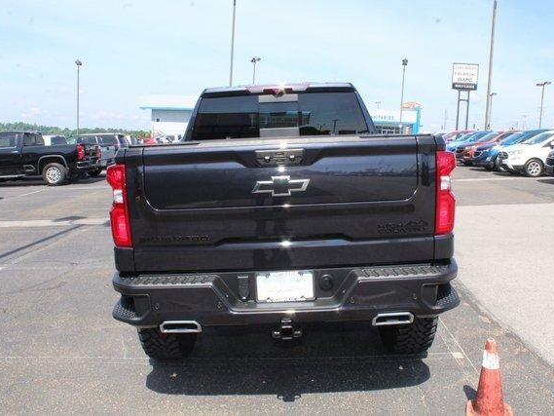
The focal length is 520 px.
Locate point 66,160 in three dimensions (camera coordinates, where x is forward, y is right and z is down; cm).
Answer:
(1870, -755, -171)

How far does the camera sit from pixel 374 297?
3068 mm

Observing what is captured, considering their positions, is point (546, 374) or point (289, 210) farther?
point (546, 374)

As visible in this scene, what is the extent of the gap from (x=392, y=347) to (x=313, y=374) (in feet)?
2.15

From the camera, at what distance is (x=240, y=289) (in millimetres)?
3109

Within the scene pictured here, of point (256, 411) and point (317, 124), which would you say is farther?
point (317, 124)

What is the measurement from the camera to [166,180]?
3049 mm

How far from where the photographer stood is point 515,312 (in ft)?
15.9

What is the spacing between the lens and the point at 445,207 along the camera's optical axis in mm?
3099

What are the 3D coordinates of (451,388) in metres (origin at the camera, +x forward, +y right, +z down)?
(3.45, 1.15, 1.19)

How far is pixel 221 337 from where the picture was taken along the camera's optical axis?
4.43 m

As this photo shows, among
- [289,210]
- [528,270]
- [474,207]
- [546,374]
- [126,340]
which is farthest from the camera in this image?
[474,207]

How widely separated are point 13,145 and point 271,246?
60.5ft

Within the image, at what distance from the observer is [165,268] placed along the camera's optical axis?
3.12 metres

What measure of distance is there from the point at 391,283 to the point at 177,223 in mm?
1302

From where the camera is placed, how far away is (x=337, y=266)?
309 centimetres

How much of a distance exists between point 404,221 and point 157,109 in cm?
7896

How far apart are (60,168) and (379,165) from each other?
17.8 meters

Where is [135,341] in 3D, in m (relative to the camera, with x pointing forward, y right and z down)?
(4.36, -1.18, 1.12)

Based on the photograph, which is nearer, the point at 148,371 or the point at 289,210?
the point at 289,210

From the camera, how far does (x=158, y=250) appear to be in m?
3.09

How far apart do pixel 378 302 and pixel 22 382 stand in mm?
2542

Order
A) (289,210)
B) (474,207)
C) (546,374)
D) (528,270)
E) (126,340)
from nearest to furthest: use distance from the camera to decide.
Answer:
(289,210), (546,374), (126,340), (528,270), (474,207)
